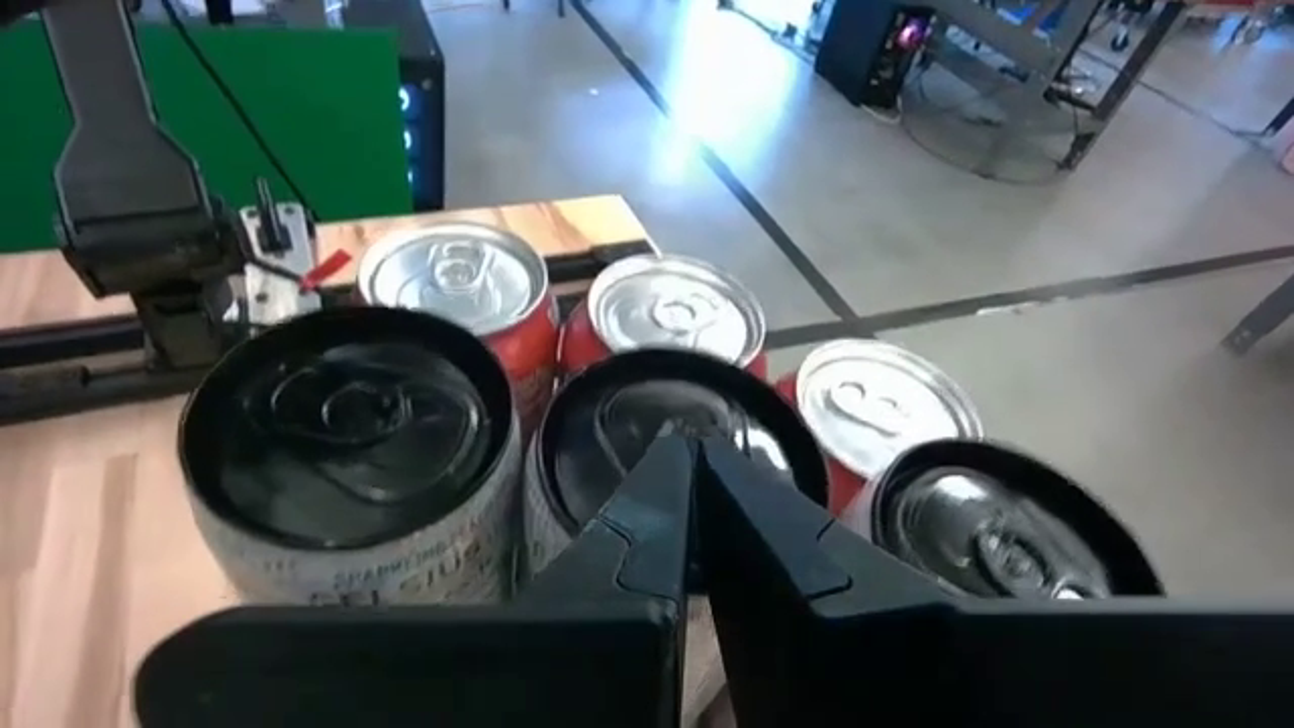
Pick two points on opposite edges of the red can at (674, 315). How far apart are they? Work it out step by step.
Real size ≈ 6.0 cm
Endpoints: (573, 314), (763, 316)
Size in pixels = √((763 - 573)² + (316 - 314)²) = 190 px
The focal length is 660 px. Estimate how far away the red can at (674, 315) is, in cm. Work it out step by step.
Depth = focal length · real size / size in pixels = 660 · 6.0 / 190 = 20.8 cm
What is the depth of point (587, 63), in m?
3.025
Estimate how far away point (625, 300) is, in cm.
20.1
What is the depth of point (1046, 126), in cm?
299.8
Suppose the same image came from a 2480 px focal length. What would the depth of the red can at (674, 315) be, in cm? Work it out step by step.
Depth = focal length · real size / size in pixels = 2480 · 6.0 / 190 = 78.3 cm
